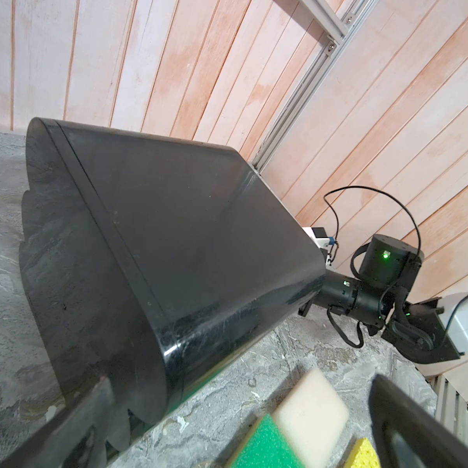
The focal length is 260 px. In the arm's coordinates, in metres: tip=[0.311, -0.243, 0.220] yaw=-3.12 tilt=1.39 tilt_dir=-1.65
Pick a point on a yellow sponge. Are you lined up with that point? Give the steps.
Yellow sponge: pixel (361, 451)
Where the gripper would land, going straight down: below the picture
Error right in the picture ≈ 0.298 m
Error up in the picture ≈ 0.061 m
Picture right, in the arm's axes = (cos(yaw), sin(yaw)) = (cos(-3.12), sin(-3.12)) = (-1.000, -0.022)
Picture up, in the arm's axes = (-sin(yaw), cos(yaw)) = (0.022, -1.000)
Move = error right · picture right + error up · picture up = 0.298 · (-1.000, -0.022) + 0.061 · (0.022, -1.000) = (-0.297, -0.068) m
New position = tip + move = (0.311, -0.243) + (-0.297, -0.068) = (0.014, -0.311) m
Length of the move = √((-0.297)² + (-0.068)²) = 0.305 m
Lined up (within 0.02 m)? 0.305 ≥ 0.02, so no
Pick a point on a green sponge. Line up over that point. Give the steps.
Green sponge: pixel (263, 449)
Where the gripper would land, going straight down: below the picture
Error right in the picture ≈ 0.137 m
Error up in the picture ≈ 0.041 m
Picture right, in the arm's axes = (cos(yaw), sin(yaw)) = (cos(-3.12), sin(-3.12)) = (-1.000, -0.022)
Picture up, in the arm's axes = (-sin(yaw), cos(yaw)) = (0.022, -1.000)
Move = error right · picture right + error up · picture up = 0.137 · (-1.000, -0.022) + 0.041 · (0.022, -1.000) = (-0.136, -0.044) m
New position = tip + move = (0.311, -0.243) + (-0.136, -0.044) = (0.175, -0.287) m
Length of the move = √((-0.136)² + (-0.044)²) = 0.143 m
Lined up before moving (within 0.02 m)? 0.143 ≥ 0.02, so no
